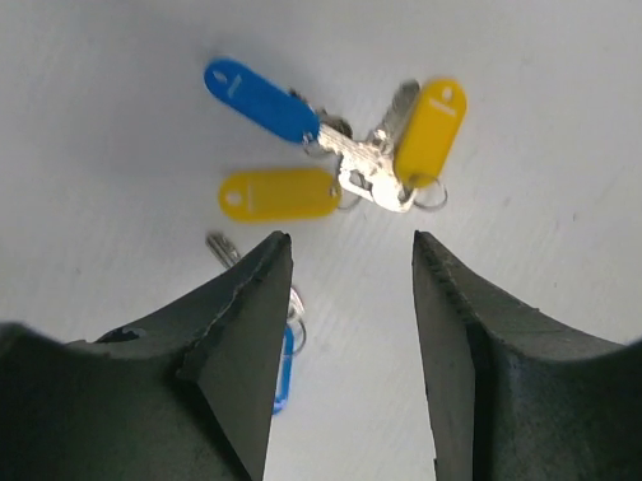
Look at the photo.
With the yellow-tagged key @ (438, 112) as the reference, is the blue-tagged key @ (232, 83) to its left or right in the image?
left
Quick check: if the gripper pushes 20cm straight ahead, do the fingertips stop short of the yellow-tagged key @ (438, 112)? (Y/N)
N
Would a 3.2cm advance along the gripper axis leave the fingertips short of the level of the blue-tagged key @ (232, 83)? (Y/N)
Y
